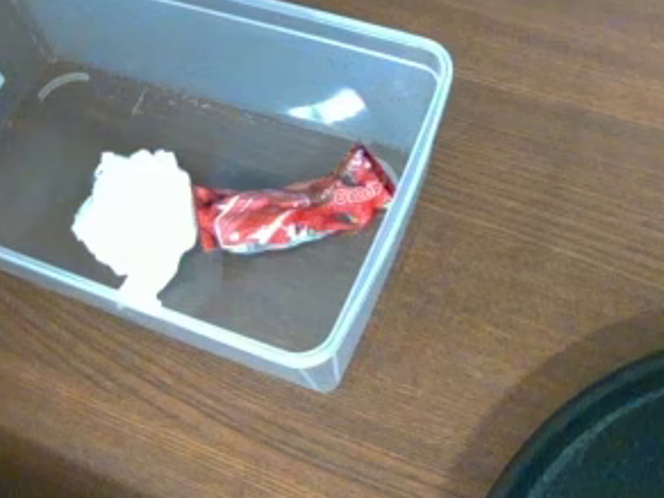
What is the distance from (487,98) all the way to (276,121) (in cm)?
13.9

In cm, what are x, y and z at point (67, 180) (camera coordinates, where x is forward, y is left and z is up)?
(49.2, 17.7, 4.5)

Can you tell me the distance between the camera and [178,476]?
400 millimetres

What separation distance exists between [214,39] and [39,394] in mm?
237

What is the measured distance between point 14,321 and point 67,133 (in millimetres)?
138

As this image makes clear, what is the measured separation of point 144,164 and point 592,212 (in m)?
0.270

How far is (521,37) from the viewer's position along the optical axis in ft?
1.667

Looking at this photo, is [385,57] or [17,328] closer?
[385,57]

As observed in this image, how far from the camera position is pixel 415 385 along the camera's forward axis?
1.345ft

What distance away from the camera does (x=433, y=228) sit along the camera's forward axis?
0.452 m

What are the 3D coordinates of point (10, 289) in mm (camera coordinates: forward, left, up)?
(464, 205, -26)

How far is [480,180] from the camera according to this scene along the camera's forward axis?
1.518ft

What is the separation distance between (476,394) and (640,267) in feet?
0.400

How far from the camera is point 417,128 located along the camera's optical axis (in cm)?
44.2

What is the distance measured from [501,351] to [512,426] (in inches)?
1.68

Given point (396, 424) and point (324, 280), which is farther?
point (324, 280)

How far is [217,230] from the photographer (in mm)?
438

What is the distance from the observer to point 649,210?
0.442 meters

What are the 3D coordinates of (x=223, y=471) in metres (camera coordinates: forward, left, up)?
(0.399, 0.060, -0.123)

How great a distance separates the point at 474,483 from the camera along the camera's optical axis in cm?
38.4
